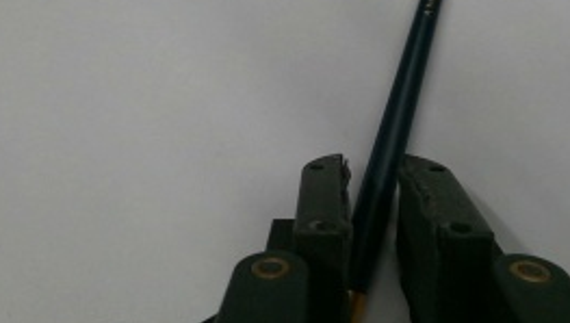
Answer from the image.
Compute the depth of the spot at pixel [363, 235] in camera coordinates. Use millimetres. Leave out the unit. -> 90
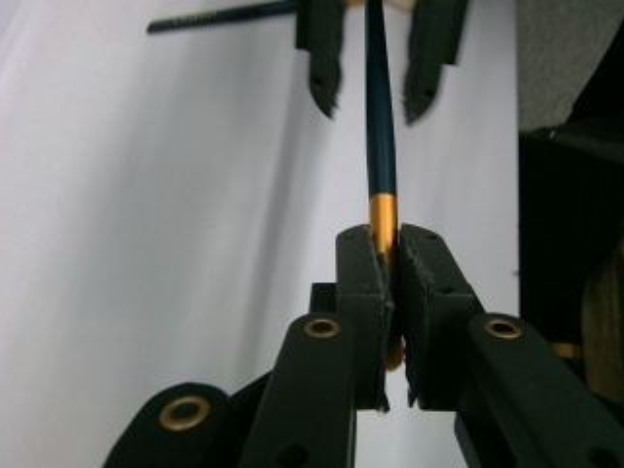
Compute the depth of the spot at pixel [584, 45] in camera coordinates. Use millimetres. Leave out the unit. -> 1154
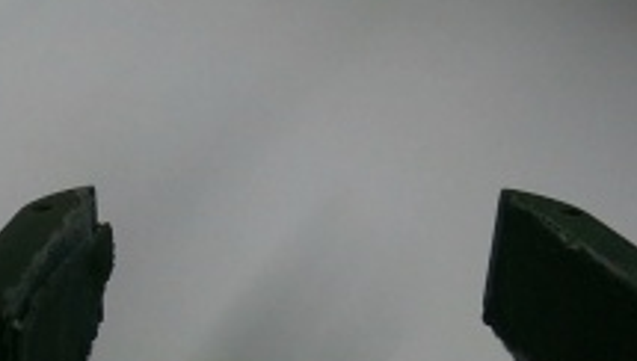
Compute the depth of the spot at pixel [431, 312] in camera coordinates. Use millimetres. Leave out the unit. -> 203
